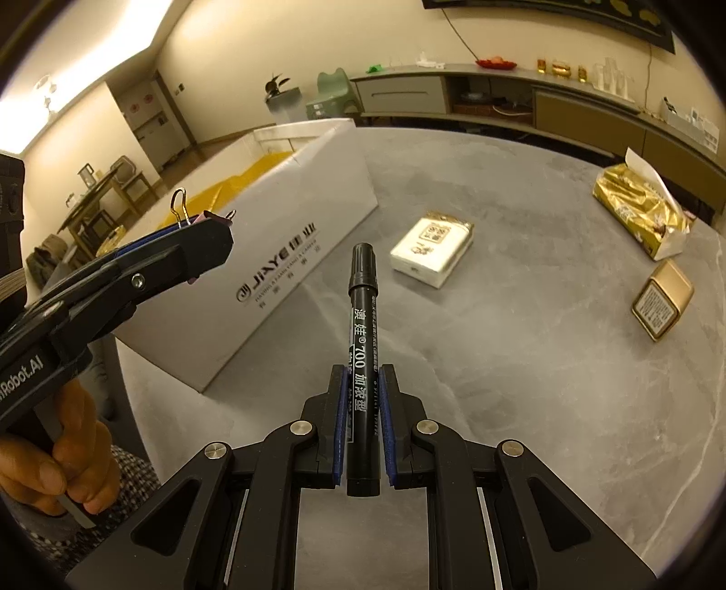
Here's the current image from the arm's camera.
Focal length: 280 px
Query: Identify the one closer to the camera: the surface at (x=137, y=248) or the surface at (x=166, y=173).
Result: surface at (x=137, y=248)
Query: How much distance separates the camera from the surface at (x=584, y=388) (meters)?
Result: 0.150
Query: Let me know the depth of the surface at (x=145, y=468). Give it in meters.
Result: 0.193
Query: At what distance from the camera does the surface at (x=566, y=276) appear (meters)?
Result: 0.208
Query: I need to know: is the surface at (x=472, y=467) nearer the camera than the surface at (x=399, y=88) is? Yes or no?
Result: Yes.
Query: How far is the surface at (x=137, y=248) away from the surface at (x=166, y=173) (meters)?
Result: 5.477
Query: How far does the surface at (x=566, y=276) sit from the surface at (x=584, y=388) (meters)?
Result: 0.108
